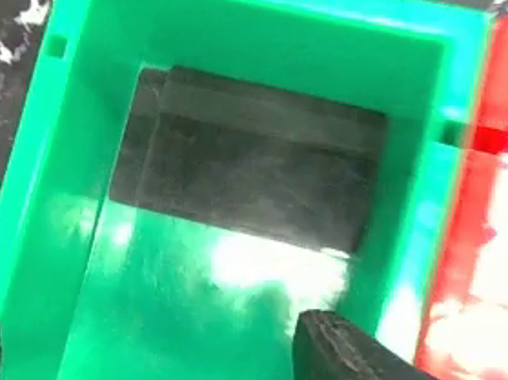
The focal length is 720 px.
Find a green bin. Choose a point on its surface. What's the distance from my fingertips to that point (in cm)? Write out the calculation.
Where the fingertips would meet: pixel (144, 323), depth ≈ 14.9 cm
Green bin: pixel (237, 155), depth ≈ 27.1 cm
Ahead = object depth − fingertip depth = 27.1 − 14.9 = 12.2 cm
Right of the fingertips ≈ 2.9 cm
Down from the fingertips ≈ -5.0 cm
Straight-line distance = √(ahead² + right² + down²) = √(12.2² + 2.9² + (-5.0)²) = 13.5 cm
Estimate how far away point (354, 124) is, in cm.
26.8
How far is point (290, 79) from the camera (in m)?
0.259
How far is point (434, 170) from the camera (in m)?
0.190
